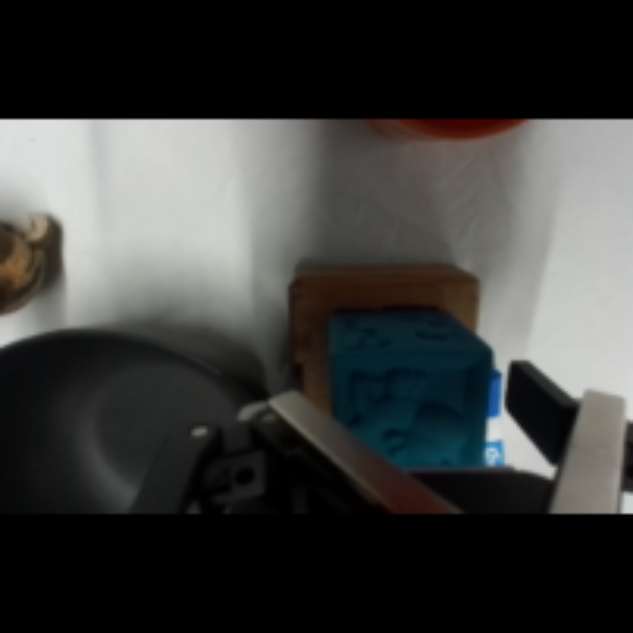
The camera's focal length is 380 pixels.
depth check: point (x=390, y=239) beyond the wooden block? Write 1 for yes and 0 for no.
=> 1
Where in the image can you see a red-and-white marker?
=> I can't tell, because I don't see any red-and-white marker.
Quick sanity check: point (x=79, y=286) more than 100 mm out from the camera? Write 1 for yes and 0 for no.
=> 1
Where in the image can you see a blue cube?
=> (x=408, y=390)
